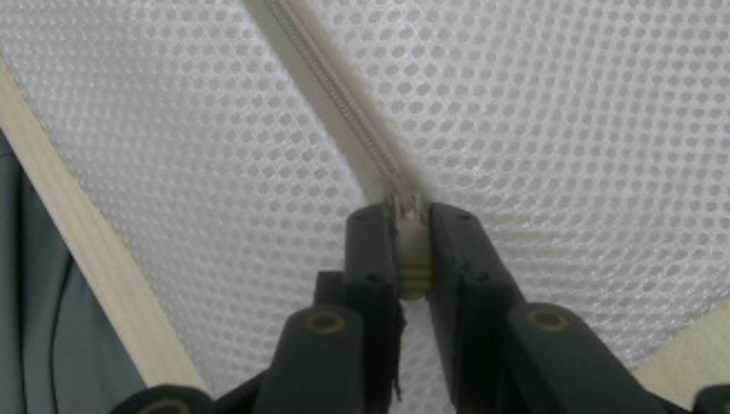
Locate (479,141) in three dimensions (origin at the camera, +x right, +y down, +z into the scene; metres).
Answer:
(0.024, -0.014, 0.101)

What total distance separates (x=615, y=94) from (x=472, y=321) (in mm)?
68

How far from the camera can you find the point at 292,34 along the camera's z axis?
0.354 feet

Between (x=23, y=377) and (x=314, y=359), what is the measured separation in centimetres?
21.2

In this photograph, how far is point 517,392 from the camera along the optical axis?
0.066 metres

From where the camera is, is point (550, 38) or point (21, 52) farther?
point (21, 52)

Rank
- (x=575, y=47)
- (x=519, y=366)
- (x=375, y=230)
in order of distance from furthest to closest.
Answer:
(x=575, y=47) > (x=375, y=230) > (x=519, y=366)

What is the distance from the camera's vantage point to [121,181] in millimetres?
129

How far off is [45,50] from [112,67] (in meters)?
0.037

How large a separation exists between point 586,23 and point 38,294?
239 millimetres

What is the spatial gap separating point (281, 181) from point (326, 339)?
0.044 metres

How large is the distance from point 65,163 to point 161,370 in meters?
0.074

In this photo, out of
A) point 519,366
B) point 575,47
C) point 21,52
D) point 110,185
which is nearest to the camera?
point 519,366

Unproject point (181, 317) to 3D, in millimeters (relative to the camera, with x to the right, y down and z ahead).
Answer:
(-46, 28, 122)

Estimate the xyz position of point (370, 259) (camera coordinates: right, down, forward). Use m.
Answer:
(0.001, 0.008, 0.078)

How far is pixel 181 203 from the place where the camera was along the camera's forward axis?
0.374ft

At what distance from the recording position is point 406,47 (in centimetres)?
10.2

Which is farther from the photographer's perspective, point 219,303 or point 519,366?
point 219,303

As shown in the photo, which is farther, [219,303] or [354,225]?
[219,303]

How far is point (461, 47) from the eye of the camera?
0.102m

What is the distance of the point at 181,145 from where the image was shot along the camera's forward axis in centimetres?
11.2

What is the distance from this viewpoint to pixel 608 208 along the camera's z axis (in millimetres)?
105

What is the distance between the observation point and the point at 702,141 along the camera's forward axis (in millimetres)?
107
